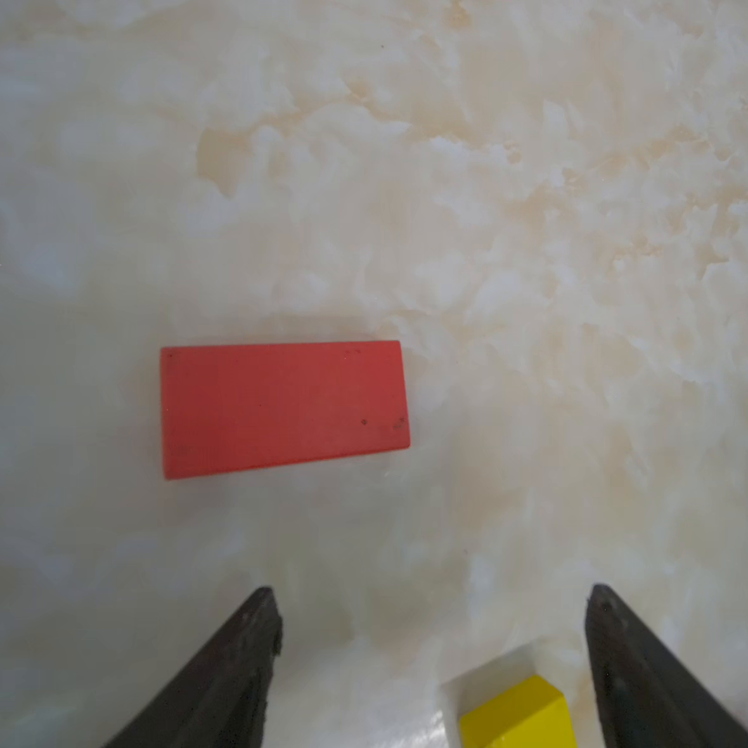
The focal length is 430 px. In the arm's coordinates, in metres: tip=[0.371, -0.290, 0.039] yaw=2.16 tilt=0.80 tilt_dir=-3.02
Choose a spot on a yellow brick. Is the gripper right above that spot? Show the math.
Yellow brick: pixel (518, 717)
Going straight down, the gripper lands at: (388, 579)
Offset right in the picture ≈ 0.037 m
Offset up in the picture ≈ -0.035 m
Picture right, in the arm's axes = (cos(yaw), sin(yaw)) = (cos(2.16), sin(2.16)) = (-0.556, 0.831)
Picture up, in the arm's axes = (-sin(yaw), cos(yaw)) = (-0.831, -0.556)
Move = offset right × picture right + offset up × picture up = 0.037 × (-0.556, 0.831) + (-0.035) × (-0.831, -0.556) = (0.009, 0.050) m
New position = tip + move = (0.371, -0.290) + (0.009, 0.050) = (0.380, -0.240) m
Length of the move = √(0.009² + 0.050²) = 0.051 m
Lined up (within 0.02 m)? 0.051 ≥ 0.02, so no
